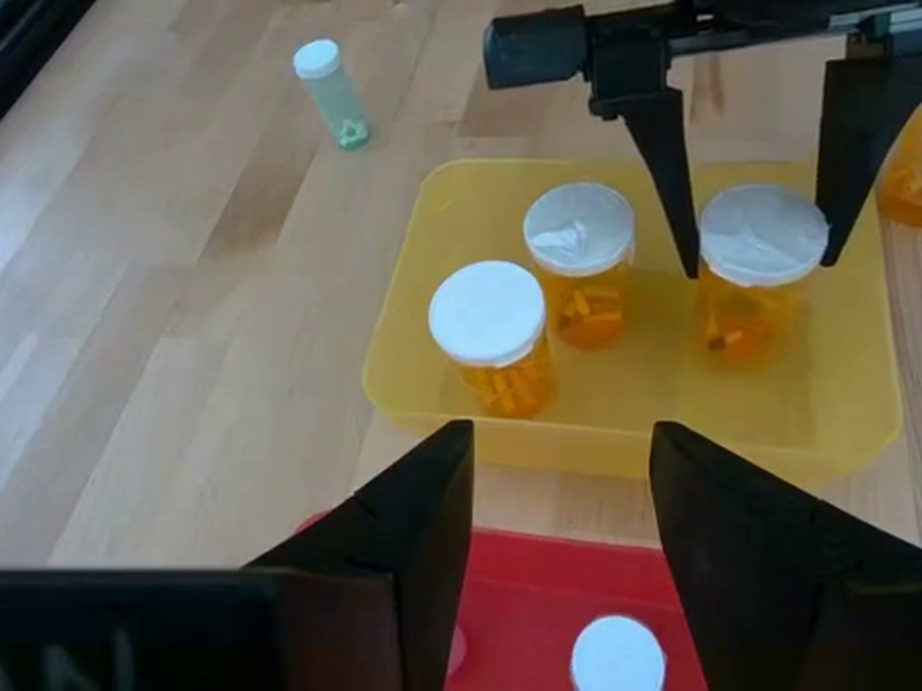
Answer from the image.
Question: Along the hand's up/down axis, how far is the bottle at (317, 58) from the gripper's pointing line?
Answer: That's 9 cm up, gripper frame.

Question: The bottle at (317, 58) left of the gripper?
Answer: yes

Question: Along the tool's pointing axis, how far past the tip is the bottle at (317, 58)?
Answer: Approximately 29 cm.

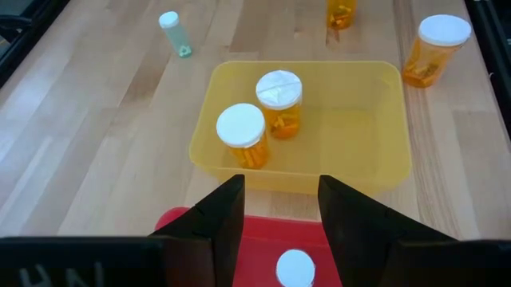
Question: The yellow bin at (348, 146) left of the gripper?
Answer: no

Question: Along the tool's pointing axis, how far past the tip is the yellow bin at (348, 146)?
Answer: Approximately 17 cm.

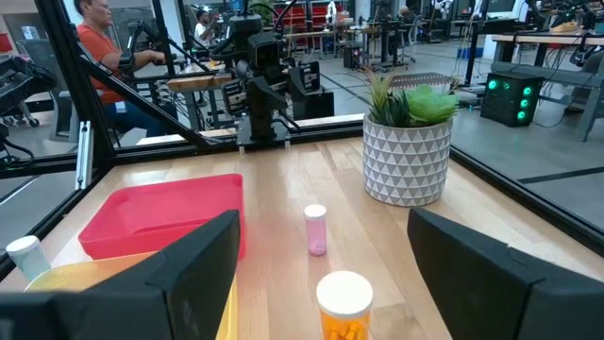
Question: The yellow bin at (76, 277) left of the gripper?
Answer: yes

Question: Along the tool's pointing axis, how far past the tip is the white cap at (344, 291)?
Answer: Approximately 10 cm.

